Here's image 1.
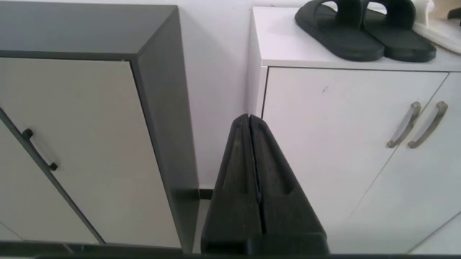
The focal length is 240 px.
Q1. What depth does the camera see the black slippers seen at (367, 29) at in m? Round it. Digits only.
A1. 0.30

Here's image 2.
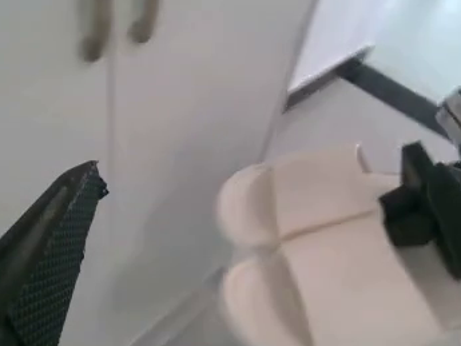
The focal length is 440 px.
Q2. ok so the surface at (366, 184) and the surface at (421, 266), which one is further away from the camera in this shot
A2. surface at (366, 184)

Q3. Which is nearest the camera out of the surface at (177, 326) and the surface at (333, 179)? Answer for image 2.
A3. surface at (333, 179)

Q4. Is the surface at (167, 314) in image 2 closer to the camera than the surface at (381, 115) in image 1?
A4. no

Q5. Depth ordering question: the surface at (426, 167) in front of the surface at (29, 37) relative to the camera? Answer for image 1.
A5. no

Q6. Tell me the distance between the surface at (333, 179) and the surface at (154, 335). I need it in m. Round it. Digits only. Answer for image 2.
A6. 0.43

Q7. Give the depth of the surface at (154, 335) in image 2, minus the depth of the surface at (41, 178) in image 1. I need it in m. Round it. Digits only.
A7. 0.23

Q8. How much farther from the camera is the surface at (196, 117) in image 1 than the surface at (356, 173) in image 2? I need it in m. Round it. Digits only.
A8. 0.23

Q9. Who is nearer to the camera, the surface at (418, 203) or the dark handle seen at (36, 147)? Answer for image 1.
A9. dark handle seen at (36, 147)

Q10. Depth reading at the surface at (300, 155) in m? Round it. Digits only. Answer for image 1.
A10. 0.36

